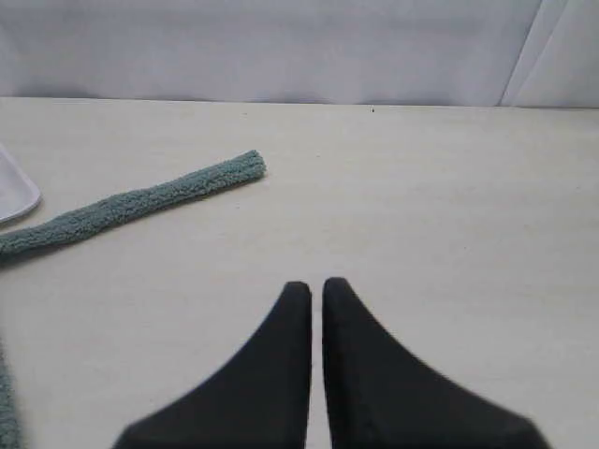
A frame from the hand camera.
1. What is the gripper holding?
Nothing
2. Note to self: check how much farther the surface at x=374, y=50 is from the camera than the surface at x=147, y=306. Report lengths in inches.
Something like 12.3 in.
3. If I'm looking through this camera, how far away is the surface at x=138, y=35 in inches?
25.1 in from the camera.
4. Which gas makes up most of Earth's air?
Nitrogen
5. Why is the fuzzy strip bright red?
It isn't; it's a grayish teal
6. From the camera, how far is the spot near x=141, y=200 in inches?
Roughly 17.6 in from the viewpoint.
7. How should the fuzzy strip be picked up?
Pinch it across its narrow width
